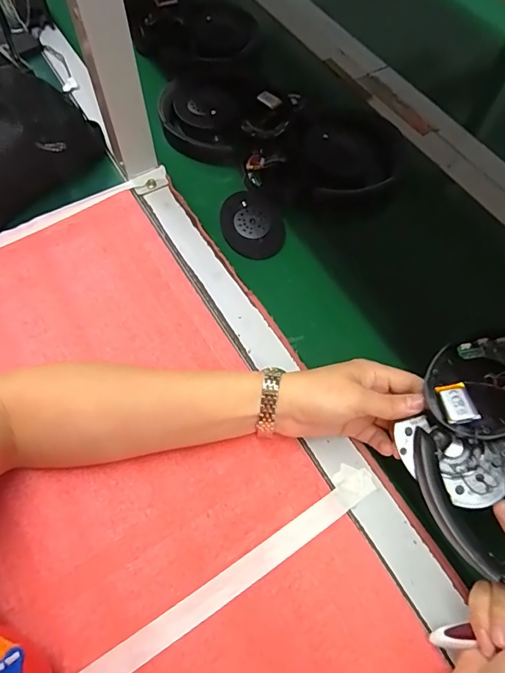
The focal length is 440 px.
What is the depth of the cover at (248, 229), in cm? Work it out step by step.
Endpoints: (254, 189), (254, 260)
True size ≈ 8.0 cm
Apparent size = 260 − 189 = 71 px
Distance from the camera = focal length × true size / apparent size = 440 × 8.0 / 71 = 49.6 cm
